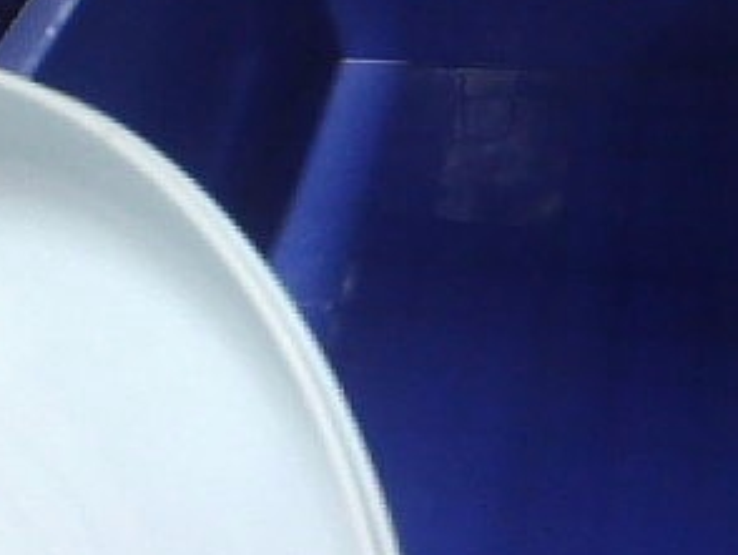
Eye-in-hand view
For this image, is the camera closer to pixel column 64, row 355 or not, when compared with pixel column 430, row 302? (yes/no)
Yes

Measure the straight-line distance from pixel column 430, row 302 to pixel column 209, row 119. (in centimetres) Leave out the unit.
12.3

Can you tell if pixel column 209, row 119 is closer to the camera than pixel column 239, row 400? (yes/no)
No

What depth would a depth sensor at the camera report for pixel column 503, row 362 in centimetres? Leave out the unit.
50.3

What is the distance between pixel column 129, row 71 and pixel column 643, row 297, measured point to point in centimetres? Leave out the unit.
22.8

